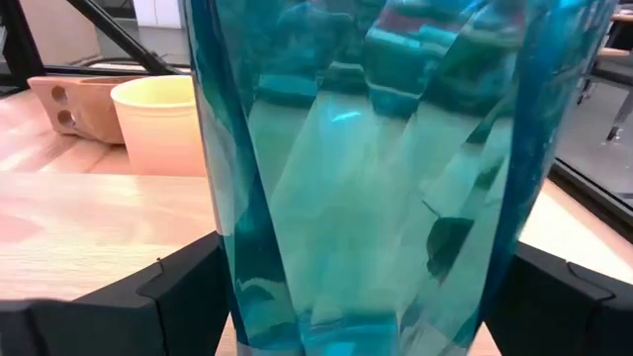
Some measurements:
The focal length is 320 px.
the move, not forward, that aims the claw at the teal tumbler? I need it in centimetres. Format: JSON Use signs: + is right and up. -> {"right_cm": 0.1, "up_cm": 4.8}
